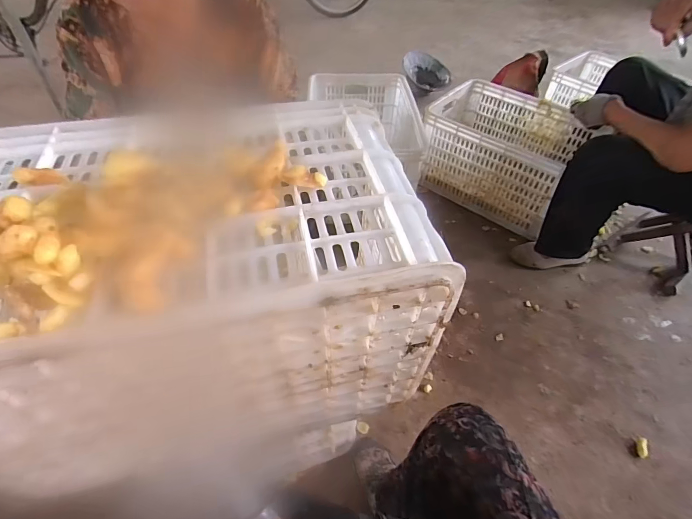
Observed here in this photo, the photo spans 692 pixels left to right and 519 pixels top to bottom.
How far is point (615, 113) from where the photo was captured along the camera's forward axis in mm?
828

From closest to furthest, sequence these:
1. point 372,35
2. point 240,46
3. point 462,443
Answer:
1. point 462,443
2. point 240,46
3. point 372,35

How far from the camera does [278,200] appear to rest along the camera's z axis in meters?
0.337

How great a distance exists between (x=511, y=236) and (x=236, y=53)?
873 millimetres

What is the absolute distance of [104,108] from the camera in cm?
67.3

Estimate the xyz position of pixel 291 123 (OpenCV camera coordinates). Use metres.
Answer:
(-0.066, -0.165, 0.441)

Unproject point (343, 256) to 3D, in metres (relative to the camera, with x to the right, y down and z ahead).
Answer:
(-0.002, -0.003, 0.314)

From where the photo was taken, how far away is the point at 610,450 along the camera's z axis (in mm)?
778

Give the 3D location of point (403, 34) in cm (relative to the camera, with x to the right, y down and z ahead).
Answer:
(32.8, -129.3, 208.5)

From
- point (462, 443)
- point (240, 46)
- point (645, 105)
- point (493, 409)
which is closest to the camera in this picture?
point (462, 443)

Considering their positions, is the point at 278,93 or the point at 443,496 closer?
the point at 443,496

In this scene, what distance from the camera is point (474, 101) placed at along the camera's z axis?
127.6cm

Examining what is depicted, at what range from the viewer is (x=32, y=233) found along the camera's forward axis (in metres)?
0.265

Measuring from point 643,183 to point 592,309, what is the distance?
0.343 m

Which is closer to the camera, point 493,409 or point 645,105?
point 493,409

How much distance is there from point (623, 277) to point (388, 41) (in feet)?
5.625

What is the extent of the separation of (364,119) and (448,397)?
2.122 feet

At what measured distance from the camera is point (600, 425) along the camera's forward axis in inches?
31.79

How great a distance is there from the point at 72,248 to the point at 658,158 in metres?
0.957

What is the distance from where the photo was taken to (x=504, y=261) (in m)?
1.091

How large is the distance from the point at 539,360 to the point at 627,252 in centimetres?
49.9

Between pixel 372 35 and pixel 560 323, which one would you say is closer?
pixel 560 323

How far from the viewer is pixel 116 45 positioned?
64.4 centimetres
